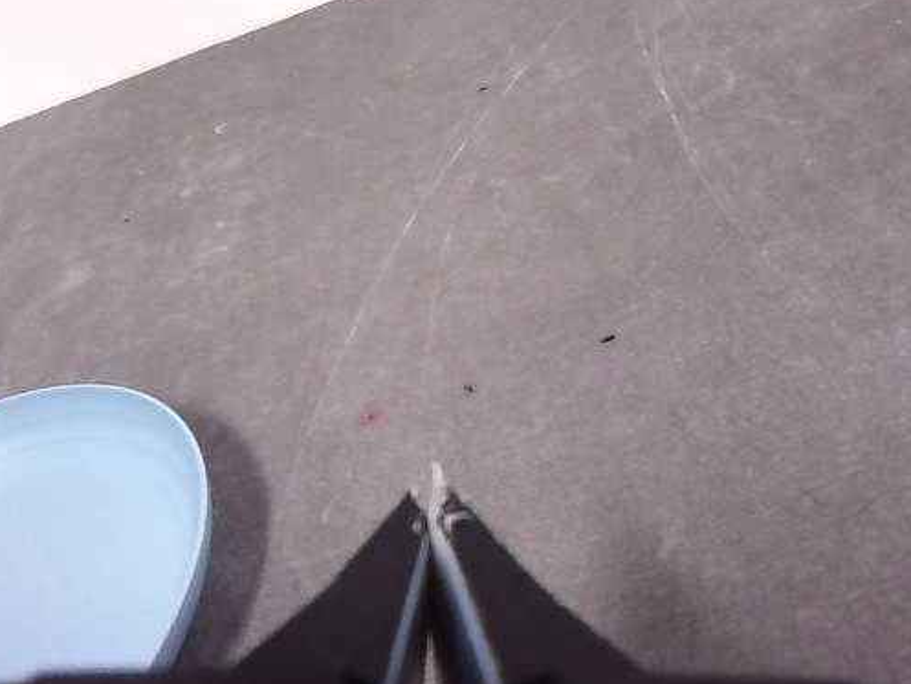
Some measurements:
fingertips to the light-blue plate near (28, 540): 8.8 in
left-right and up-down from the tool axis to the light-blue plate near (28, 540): left by 5.7 in, then down by 3.9 in
